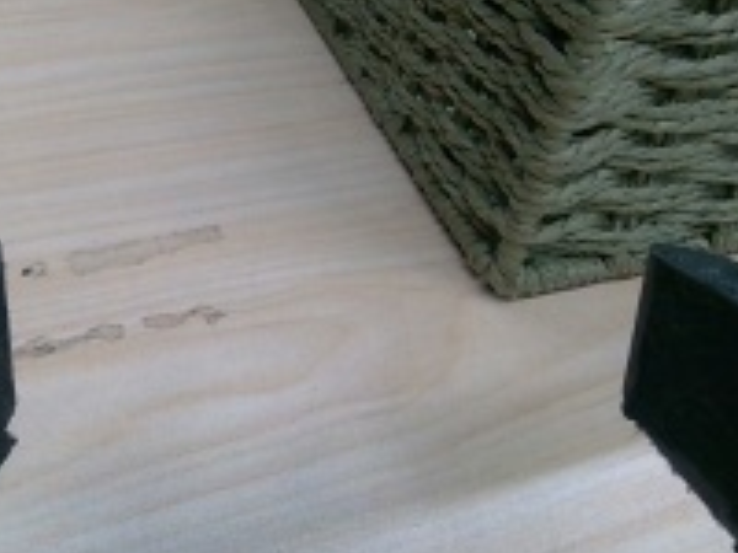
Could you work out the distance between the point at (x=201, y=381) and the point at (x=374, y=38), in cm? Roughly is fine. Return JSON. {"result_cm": 12}
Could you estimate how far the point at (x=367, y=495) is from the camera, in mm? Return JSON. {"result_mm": 167}
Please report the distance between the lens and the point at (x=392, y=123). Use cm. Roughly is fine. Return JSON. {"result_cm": 24}
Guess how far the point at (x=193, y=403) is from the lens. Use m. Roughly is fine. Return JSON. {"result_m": 0.17}
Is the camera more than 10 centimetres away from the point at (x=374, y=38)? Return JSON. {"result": true}
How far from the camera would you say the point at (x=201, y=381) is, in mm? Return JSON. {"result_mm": 179}
